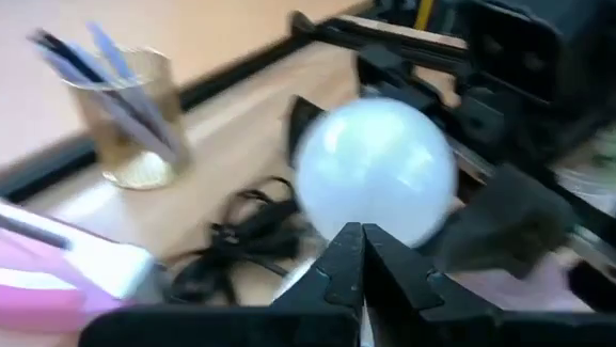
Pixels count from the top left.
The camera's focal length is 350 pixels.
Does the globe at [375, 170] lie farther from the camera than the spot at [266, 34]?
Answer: No.
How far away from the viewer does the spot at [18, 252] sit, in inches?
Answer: It's about 8.8 inches away.
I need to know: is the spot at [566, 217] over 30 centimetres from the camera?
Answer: No.
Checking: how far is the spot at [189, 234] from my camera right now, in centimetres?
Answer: The camera is 27.3 centimetres from the spot at [189, 234].
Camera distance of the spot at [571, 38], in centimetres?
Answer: Around 10.7 centimetres.
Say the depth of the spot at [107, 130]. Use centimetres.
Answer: That's 28.5 centimetres.
